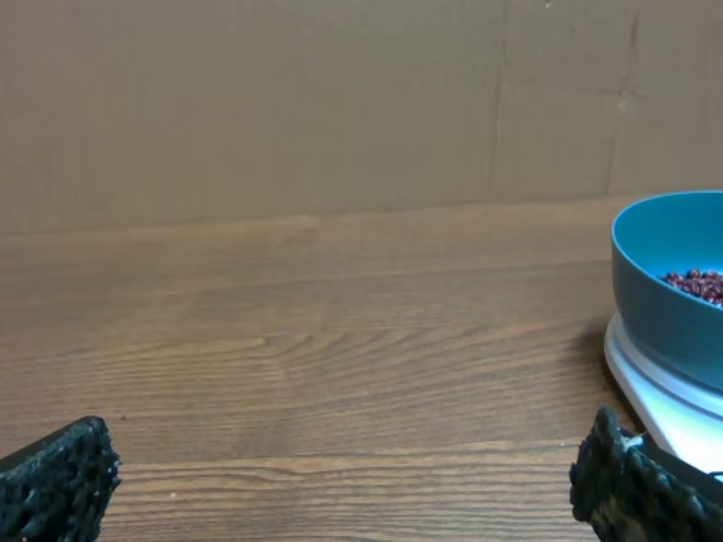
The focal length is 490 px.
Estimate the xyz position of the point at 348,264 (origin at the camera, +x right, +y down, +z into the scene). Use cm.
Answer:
(-1.3, -0.7, 50.2)

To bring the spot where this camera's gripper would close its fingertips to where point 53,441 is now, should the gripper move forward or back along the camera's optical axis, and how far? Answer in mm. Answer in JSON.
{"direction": "back", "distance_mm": 17}

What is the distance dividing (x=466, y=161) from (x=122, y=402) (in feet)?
1.479

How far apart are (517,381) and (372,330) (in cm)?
12.1

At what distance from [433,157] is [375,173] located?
0.235 ft

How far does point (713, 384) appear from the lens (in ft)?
0.859

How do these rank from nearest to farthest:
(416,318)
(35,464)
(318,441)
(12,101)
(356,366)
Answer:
1. (35,464)
2. (318,441)
3. (356,366)
4. (416,318)
5. (12,101)

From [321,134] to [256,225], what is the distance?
0.443 feet

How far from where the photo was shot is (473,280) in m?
0.462

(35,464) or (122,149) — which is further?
(122,149)

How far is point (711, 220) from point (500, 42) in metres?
0.298

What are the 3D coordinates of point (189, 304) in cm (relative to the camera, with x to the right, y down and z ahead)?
(-16.1, 3.2, 45.4)

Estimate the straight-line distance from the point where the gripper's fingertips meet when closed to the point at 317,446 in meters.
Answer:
0.224

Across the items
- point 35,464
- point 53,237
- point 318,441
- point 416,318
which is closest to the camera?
point 35,464

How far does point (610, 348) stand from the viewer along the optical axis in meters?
0.337

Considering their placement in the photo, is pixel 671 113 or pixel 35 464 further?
pixel 671 113

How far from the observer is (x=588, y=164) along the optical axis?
1.975 feet

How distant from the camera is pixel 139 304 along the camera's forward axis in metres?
0.460

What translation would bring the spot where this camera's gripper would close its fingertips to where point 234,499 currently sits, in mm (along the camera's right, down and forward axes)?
(-70, 95, 180)

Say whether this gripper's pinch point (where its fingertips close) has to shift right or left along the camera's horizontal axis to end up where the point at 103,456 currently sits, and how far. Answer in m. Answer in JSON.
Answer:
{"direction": "left", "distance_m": 0.047}

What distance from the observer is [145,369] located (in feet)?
1.239

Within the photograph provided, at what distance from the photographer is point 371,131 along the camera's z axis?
0.577 metres

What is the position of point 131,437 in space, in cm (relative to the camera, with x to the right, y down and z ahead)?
(-15.2, 11.0, 31.9)

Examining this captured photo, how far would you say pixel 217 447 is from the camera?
1.009 feet

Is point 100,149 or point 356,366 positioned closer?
point 356,366

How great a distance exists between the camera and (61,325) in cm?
43.7

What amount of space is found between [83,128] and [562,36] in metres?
0.554
